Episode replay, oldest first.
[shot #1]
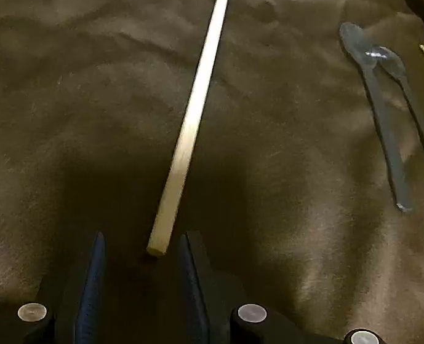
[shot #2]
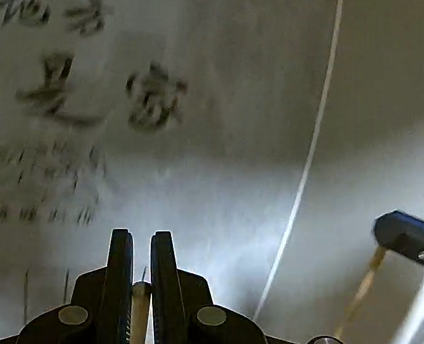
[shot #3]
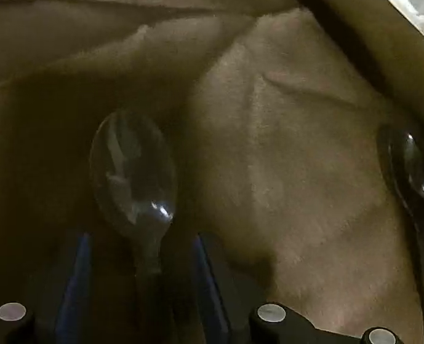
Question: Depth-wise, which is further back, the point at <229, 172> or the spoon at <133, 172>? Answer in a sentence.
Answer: Of the pair the point at <229, 172> and the spoon at <133, 172>, the one farther out is the point at <229, 172>.

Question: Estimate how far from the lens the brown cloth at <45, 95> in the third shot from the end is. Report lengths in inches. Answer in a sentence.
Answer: The estimated depth of the brown cloth at <45, 95> in the third shot from the end from the camera is 6.3 in.

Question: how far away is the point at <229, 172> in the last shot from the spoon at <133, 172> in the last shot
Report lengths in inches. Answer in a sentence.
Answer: The spoon at <133, 172> in the last shot and the point at <229, 172> in the last shot sit about 1.7 in from each other.

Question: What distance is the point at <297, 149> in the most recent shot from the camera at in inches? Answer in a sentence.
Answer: The picture puts the point at <297, 149> in the most recent shot at a depth of 7.0 in.

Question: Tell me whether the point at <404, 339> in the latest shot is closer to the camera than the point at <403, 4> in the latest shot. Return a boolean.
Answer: True

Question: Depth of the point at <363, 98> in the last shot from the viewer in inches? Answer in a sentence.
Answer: The picture puts the point at <363, 98> in the last shot at a depth of 8.2 in.

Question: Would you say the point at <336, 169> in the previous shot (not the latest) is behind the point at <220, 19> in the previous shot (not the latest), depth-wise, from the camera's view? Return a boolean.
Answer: True

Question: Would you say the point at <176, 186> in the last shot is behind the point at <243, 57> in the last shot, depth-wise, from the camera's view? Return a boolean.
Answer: False

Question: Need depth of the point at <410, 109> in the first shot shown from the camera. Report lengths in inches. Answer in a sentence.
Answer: From the lens, the point at <410, 109> in the first shot shown is about 9.8 in away.

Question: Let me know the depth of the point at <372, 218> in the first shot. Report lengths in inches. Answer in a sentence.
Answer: The camera sees the point at <372, 218> in the first shot at a depth of 7.1 in.

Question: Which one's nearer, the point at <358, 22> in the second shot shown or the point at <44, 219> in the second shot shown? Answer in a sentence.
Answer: Of the point at <358, 22> in the second shot shown and the point at <44, 219> in the second shot shown, nearest the camera position is the point at <44, 219> in the second shot shown.

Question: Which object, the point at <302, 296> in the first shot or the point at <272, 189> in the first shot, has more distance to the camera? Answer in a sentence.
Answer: Ranking the point at <302, 296> in the first shot and the point at <272, 189> in the first shot by depth, the farther comes out as the point at <272, 189> in the first shot.

